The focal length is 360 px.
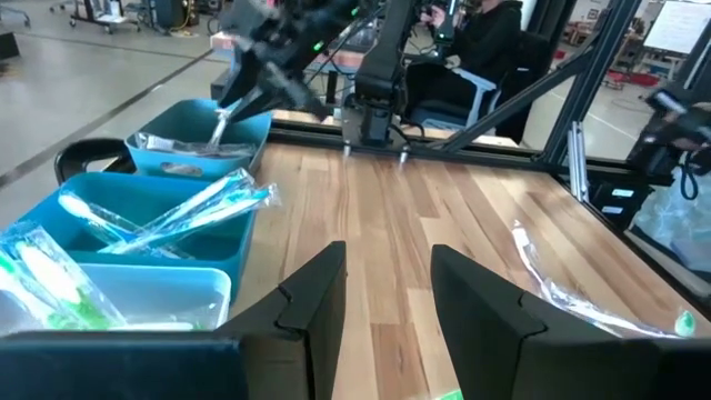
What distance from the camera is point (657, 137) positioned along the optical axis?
0.73 metres

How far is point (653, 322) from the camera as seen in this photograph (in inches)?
15.71

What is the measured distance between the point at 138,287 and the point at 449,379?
267 millimetres

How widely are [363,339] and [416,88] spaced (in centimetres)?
211.4

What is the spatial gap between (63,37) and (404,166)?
19.374 feet

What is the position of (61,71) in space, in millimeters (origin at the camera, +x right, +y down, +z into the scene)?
(-2976, -1318, 3575)

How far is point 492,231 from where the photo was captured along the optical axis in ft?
1.69

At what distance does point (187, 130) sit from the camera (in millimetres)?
570

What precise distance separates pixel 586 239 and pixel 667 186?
0.41 meters

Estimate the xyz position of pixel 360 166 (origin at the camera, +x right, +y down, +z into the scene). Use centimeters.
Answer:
(0.5, -6.5, 64.1)

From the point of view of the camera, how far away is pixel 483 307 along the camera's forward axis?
71 mm

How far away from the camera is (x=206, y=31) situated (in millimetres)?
5454

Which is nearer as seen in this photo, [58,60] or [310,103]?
[310,103]

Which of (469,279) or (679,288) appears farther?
(679,288)

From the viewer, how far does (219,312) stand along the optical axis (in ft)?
0.86

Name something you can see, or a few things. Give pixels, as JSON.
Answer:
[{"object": "blue bin", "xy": [137, 218]}]

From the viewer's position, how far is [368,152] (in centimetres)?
68.5
